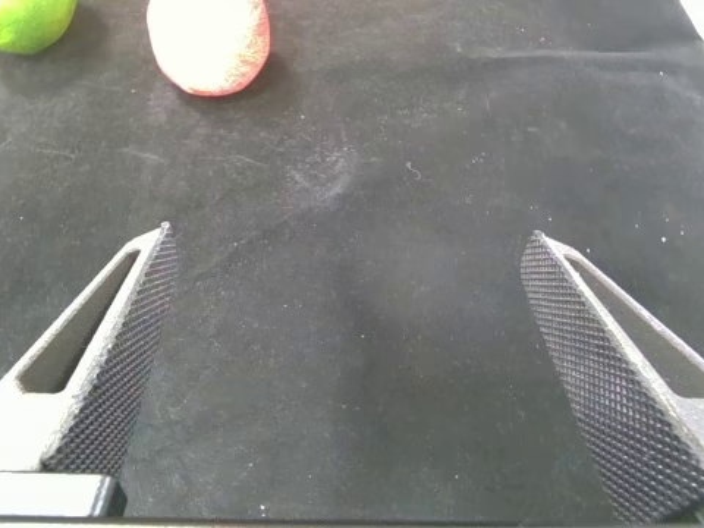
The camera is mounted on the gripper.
The estimated depth of the point at x=387, y=453 from the camera is 7.9 inches.
Of the pair the point at x=201, y=88 and the point at x=514, y=343, the one farther out is the point at x=201, y=88.
From the lens, the point at x=431, y=91 is about 11.7 inches away.
Seen from the camera, the point at x=679, y=165 lies at a depth of 11.1 inches.
The point at x=30, y=173 is at a depth of 10.0 inches.
